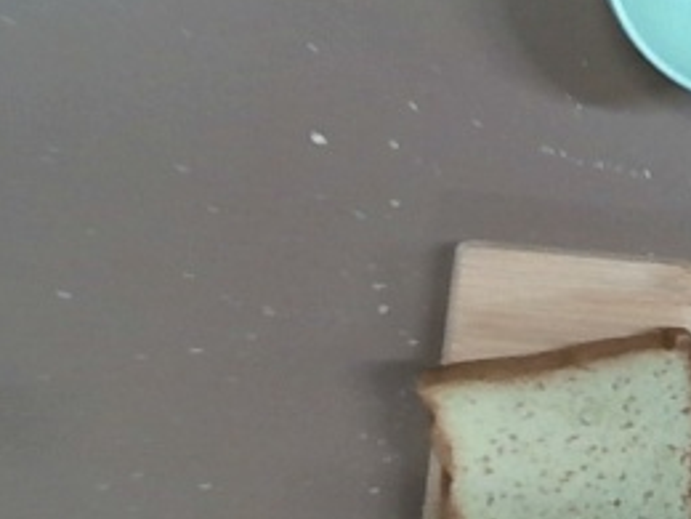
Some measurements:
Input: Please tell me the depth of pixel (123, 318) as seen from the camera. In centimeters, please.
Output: About 43.2 centimeters.
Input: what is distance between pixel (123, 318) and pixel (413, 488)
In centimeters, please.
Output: About 14.4 centimeters.
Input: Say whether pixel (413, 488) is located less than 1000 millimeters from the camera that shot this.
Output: yes
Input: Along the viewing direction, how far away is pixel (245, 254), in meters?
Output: Its depth is about 0.427 meters.
